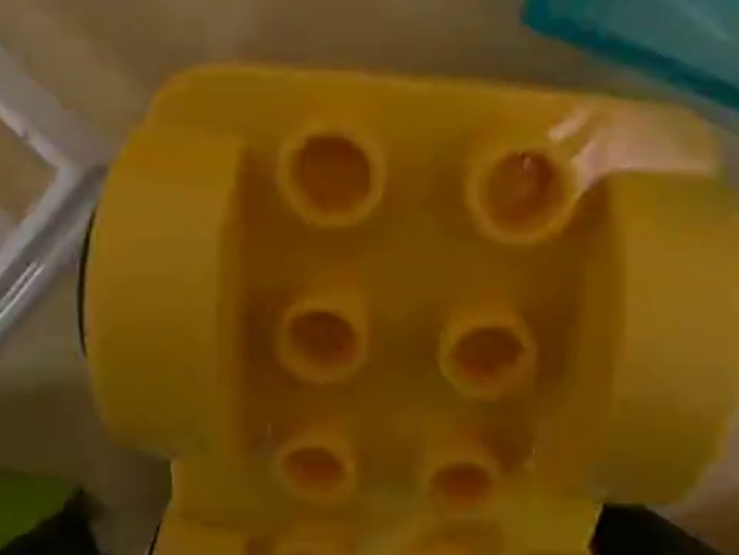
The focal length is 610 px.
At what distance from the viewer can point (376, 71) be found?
0.073 metres

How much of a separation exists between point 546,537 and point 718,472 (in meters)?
0.037

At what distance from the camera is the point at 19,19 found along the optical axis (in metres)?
0.073

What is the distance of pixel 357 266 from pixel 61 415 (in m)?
0.063

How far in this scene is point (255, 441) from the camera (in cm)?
6.6

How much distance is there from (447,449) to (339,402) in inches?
0.49

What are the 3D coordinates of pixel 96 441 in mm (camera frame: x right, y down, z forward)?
(-44, 27, 94)

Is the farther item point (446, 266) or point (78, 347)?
point (78, 347)

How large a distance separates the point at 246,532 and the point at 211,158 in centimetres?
4.5

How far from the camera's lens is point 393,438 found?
6.6cm

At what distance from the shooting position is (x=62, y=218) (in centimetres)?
6.9

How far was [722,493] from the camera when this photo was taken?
0.301ft

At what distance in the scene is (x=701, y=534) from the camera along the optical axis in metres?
0.094

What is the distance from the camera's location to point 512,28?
0.070 m

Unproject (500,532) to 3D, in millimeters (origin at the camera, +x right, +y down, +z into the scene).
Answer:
(16, 31, 71)

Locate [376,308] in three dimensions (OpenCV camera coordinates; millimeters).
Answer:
(1, 3, 61)

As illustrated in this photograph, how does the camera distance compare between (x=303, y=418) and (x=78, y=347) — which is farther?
(x=78, y=347)

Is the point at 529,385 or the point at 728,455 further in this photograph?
the point at 728,455

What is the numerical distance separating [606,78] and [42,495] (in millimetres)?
102

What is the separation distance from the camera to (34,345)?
0.291ft
